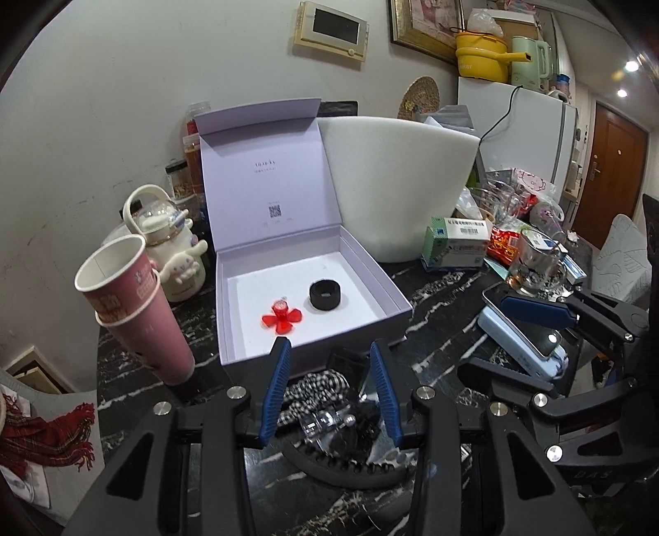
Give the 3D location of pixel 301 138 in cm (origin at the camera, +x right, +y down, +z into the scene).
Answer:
(-4.9, -25.9, 41.2)

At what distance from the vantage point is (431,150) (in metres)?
0.32

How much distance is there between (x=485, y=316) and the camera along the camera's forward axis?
0.30m

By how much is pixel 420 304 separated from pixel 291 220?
249 millimetres

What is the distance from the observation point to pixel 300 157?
1.356ft

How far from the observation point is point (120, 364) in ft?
0.90

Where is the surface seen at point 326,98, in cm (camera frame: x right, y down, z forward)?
(-0.5, -50.4, 57.5)

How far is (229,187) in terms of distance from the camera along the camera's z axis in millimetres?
384

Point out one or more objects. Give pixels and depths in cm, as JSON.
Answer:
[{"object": "red flower", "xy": [283, 317], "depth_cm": 33.2}, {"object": "white foam block", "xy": [395, 186], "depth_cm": 37.0}, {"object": "black comb", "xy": [351, 465], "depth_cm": 18.5}, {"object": "box", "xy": [387, 289], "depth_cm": 33.1}, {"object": "checked cloth", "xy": [317, 392], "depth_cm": 22.8}]

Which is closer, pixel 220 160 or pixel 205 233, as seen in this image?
pixel 220 160

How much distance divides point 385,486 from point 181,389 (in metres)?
0.26

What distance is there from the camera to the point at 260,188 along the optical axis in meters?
0.40

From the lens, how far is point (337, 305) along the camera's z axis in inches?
14.18

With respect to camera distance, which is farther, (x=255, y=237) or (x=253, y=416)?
(x=255, y=237)

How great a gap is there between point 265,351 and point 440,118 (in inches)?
25.57

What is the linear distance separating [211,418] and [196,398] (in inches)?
9.69

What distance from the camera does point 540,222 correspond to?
0.56 metres

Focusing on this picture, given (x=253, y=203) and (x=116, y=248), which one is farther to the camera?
(x=253, y=203)
